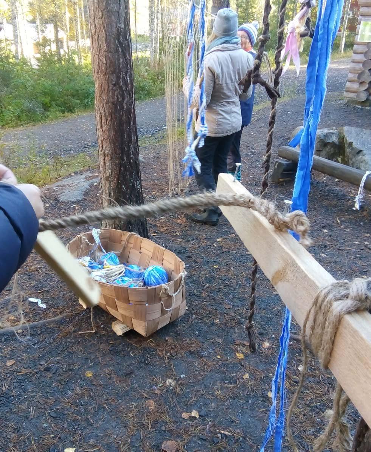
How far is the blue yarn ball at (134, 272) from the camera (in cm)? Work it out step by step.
Opposite edges: (124, 271), (143, 271)
True size ≈ 13.4 cm
Apparent size = 143 − 124 = 19 px
Focal length ≈ 360 px
Distance from the camera = focal length × true size / apparent size = 360 × 13.4 / 19 = 253.9 cm
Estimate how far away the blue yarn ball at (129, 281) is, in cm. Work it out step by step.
Opposite edges: (114, 280), (141, 285)
True size ≈ 18.2 cm
Apparent size = √((141 − 114)² + (285 − 280)²) = 27 px
Distance from the camera = focal length × true size / apparent size = 360 × 18.2 / 27 = 242.7 cm
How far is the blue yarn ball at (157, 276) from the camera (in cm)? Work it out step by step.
Opposite edges: (143, 276), (168, 276)
True size ≈ 16.7 cm
Apparent size = 168 − 143 = 25 px
Distance from the camera = focal length × true size / apparent size = 360 × 16.7 / 25 = 240.5 cm
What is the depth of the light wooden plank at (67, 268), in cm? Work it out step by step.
Opposite edges: (38, 233), (98, 302)
True size ≈ 22.5 cm
Apparent size = √((98 − 38)² + (302 − 233)²) = 91 px
Distance from the camera = focal length × true size / apparent size = 360 × 22.5 / 91 = 89.0 cm
